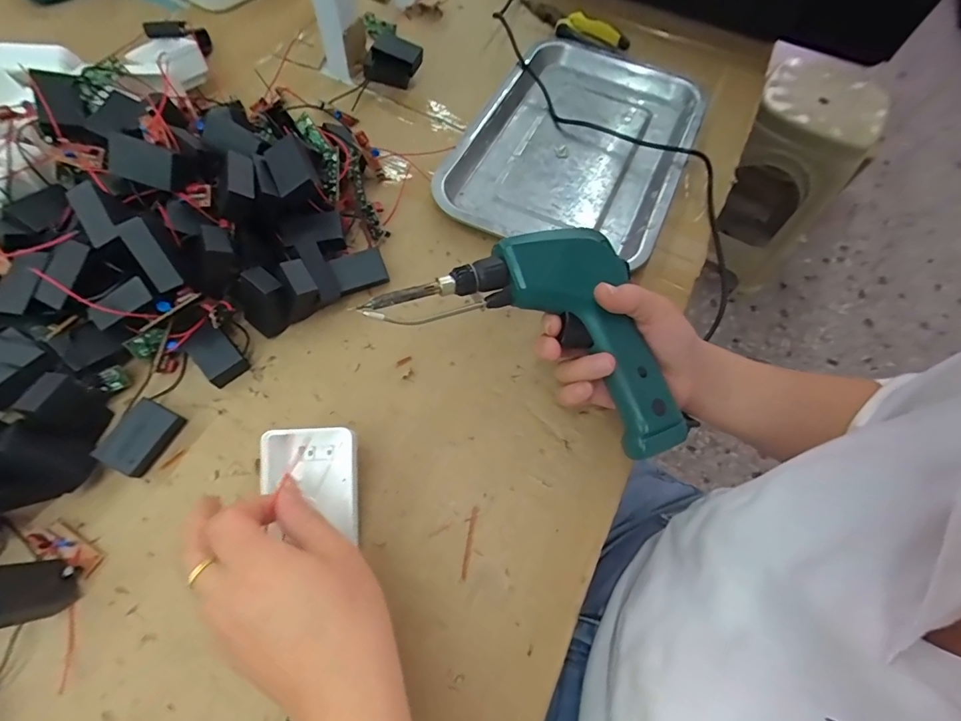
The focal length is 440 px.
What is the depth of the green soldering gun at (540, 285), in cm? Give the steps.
Edge pixels: (399, 289), (680, 442)
Actual size ≈ 22.7 cm
Size in the image = √((680 − 399)² + (442 − 289)²) = 320 px
Depth = focal length × actual size / size in the image = 440 × 22.7 / 320 = 31.2 cm
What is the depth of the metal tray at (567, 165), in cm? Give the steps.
Edge pixels: (465, 130), (672, 199)
Actual size ≈ 22.5 cm
Size in the image = √((672 − 465)² + (199 − 130)²) = 218 px
Depth = focal length × actual size / size in the image = 440 × 22.5 / 218 = 45.4 cm
